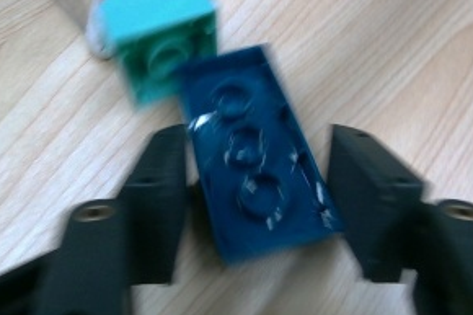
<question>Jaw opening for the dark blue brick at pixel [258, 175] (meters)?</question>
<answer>Probably around 0.03 m.</answer>
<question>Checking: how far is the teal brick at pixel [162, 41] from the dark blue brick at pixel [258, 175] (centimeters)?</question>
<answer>approx 5 cm</answer>
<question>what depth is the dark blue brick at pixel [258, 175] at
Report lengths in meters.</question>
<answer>Depth: 0.10 m.</answer>
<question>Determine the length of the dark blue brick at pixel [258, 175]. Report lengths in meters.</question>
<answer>It's about 0.06 m long.</answer>
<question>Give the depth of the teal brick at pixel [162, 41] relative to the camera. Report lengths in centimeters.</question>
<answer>It's 10 cm away.</answer>
